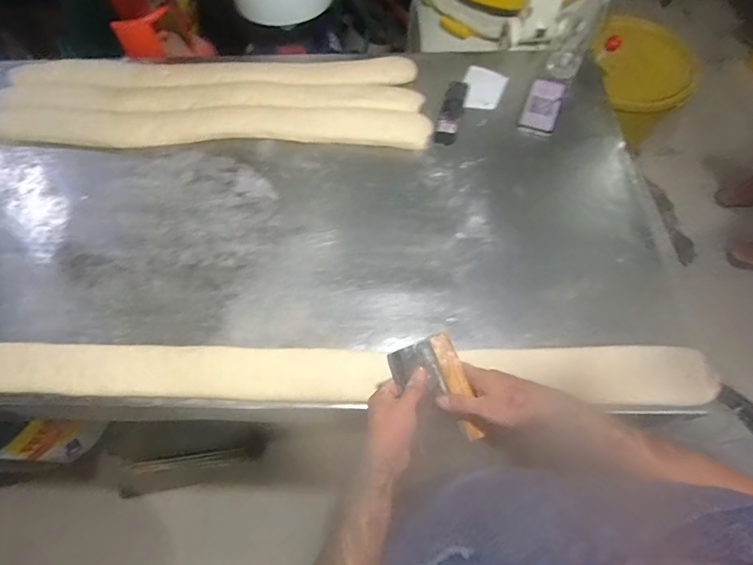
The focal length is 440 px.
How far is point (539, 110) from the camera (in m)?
0.975
